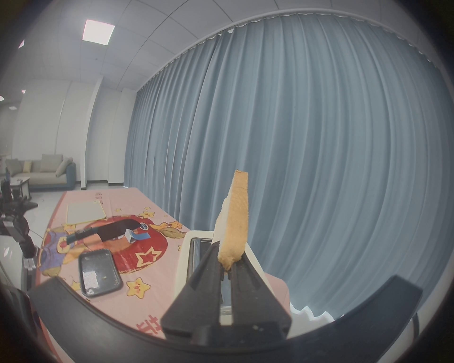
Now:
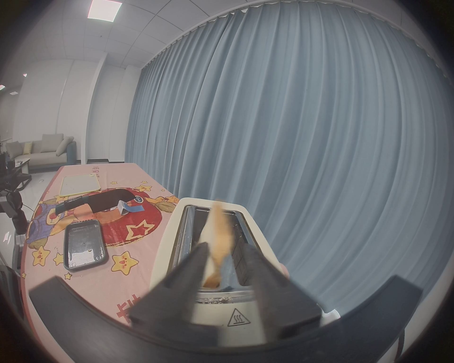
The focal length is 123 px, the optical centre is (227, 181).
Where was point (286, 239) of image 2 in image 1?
[289, 252]
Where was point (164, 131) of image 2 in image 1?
[162, 153]
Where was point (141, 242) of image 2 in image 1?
[151, 269]
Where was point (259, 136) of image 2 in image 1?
[253, 155]
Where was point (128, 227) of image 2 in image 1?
[137, 254]
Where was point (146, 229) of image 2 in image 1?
[154, 256]
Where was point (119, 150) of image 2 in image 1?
[118, 172]
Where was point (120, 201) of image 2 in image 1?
[127, 230]
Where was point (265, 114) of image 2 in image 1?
[257, 134]
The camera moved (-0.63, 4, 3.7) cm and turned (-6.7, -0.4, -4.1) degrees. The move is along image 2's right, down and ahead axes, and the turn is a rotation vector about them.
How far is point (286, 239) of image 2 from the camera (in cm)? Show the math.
In image 1: (289, 252)
Lens distortion: too large to triangulate
Depth by eye ≈ 76.9 cm
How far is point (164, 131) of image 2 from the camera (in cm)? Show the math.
In image 1: (162, 153)
Lens distortion: too large to triangulate
Depth by eye ≈ 146.3 cm
